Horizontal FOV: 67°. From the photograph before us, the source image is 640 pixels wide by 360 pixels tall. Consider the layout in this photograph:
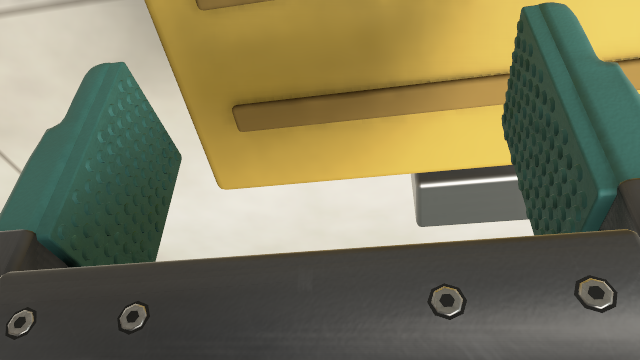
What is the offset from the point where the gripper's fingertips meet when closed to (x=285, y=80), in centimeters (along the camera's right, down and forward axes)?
(-1.4, -1.4, 5.3)

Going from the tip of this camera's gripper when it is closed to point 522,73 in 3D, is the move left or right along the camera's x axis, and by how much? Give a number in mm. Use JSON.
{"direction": "right", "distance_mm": 46}

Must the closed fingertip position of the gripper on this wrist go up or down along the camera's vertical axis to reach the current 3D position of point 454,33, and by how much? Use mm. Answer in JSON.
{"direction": "up", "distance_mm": 27}

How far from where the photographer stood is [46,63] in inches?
13.55

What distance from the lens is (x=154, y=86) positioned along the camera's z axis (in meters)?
0.36

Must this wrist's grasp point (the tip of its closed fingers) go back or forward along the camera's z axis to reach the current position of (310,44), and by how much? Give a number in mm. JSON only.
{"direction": "forward", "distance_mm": 43}

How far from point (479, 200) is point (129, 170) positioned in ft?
0.58

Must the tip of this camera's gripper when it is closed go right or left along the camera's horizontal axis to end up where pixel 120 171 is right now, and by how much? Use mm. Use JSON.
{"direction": "left", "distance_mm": 49}

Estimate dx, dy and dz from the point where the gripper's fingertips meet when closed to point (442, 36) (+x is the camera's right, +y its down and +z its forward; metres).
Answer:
(0.041, -0.027, 0.038)

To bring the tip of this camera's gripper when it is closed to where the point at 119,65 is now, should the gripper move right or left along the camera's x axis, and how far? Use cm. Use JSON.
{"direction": "left", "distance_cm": 5.1}

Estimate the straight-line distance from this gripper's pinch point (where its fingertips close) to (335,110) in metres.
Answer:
0.06

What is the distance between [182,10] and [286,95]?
47mm

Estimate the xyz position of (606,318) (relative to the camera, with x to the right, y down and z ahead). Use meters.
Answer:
(0.034, 0.016, 0.057)

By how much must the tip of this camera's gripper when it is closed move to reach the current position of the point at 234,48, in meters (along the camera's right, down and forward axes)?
(-0.032, -0.024, 0.045)

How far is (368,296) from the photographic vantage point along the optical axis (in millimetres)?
64

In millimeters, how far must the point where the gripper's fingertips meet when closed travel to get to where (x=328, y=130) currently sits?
66

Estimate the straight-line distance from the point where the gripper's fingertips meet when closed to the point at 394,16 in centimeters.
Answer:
5.3

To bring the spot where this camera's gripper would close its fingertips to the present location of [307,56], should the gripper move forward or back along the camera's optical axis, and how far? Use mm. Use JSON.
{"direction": "forward", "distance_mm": 46}

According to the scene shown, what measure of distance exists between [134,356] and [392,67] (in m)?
0.14

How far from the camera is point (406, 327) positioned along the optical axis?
0.199 feet
